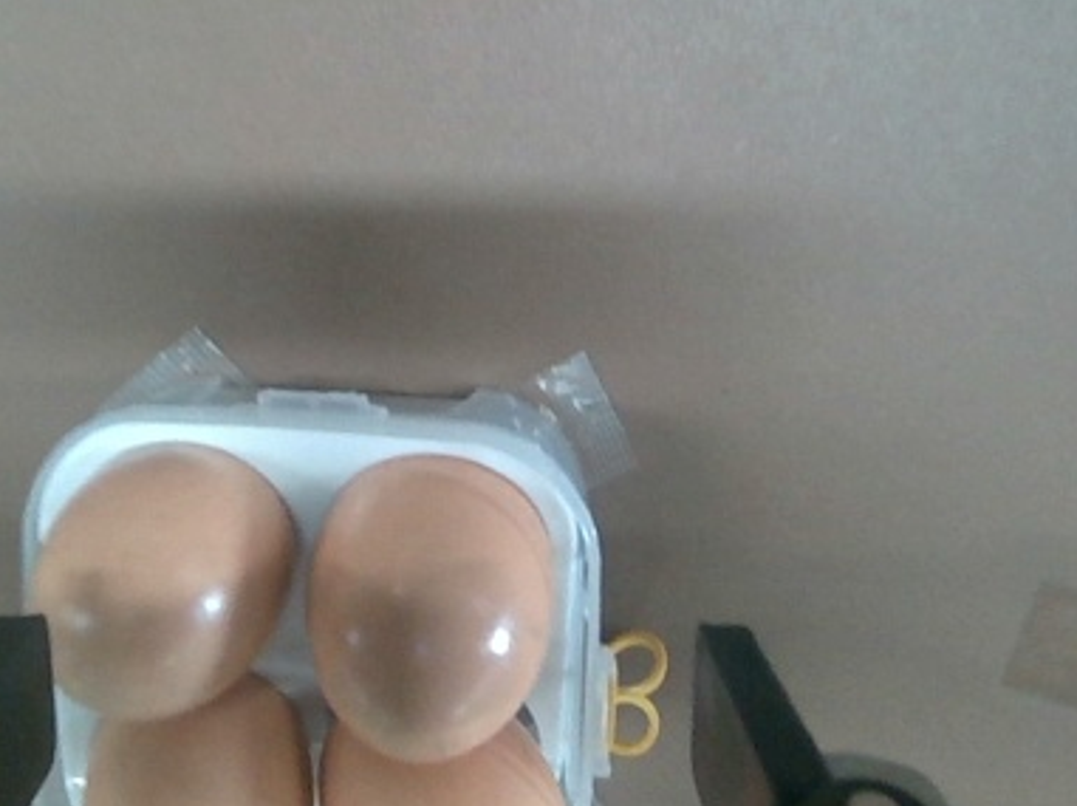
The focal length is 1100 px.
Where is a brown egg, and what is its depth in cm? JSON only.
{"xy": [162, 572], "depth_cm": 17.6}
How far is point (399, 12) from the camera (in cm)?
21.3
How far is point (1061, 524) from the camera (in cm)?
21.0
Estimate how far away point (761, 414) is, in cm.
21.4
